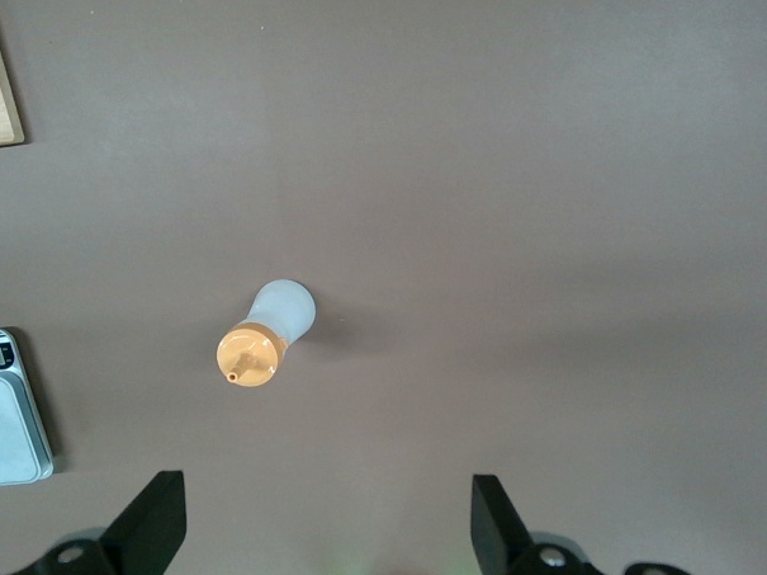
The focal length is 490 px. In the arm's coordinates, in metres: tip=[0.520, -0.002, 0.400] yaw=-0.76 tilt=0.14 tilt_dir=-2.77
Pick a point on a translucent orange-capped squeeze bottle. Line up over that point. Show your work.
Translucent orange-capped squeeze bottle: at (252, 348)
Going straight down, the gripper lands at: (372, 273)
Offset right in the image ~ -0.095 m
Offset up in the image ~ -0.034 m
Image right, in the arm's axes = (cos(yaw), sin(yaw)) = (cos(-0.76), sin(-0.76)) = (0.725, -0.689)
Image up, in the arm's axes = (-sin(yaw), cos(yaw)) = (0.689, 0.725)
Move = offset right * image right + offset up * image up = -0.095 * (0.725, -0.689) + (-0.034) * (0.689, 0.725) = (-0.092, 0.041) m
Target = tip + move = (0.520, -0.002) + (-0.092, 0.041) = (0.428, 0.039) m
Distance to move = sqrt((-0.092)**2 + 0.041**2) = 0.101 m
Lined up before moving (within 0.02 m)? 0.101 >= 0.02, so no
